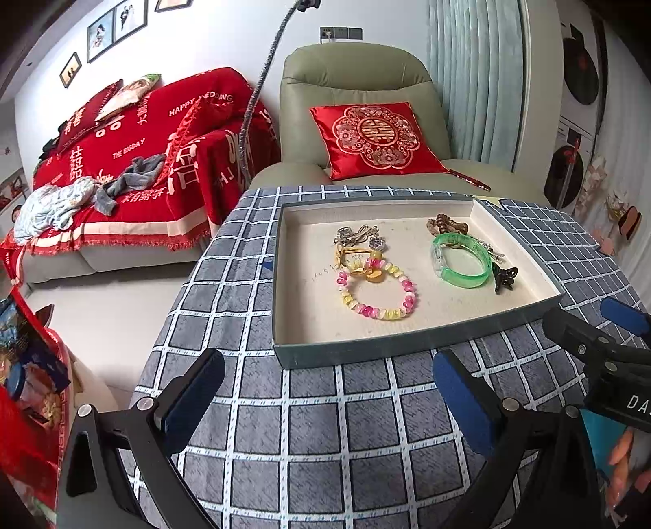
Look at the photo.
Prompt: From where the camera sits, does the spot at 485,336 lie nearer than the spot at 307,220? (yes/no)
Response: Yes.

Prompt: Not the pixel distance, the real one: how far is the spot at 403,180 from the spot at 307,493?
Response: Approximately 76.4 cm.

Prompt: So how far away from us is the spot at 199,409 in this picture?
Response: Approximately 7.7 cm.

